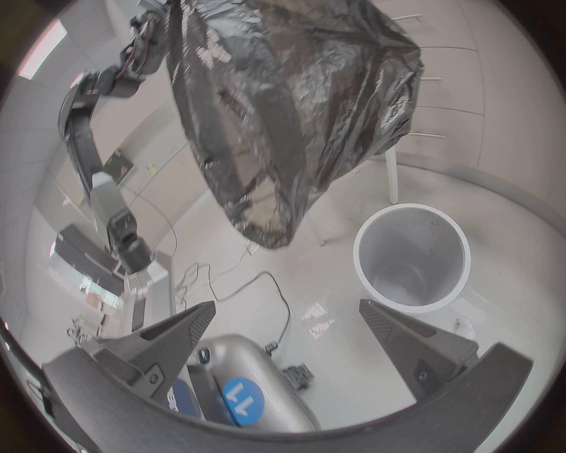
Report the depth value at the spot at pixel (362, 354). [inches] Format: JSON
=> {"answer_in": 13}
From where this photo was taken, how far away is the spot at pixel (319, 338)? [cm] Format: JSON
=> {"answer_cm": 41}
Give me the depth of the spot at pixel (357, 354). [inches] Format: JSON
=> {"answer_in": 13}
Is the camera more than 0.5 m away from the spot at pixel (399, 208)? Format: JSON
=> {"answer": false}
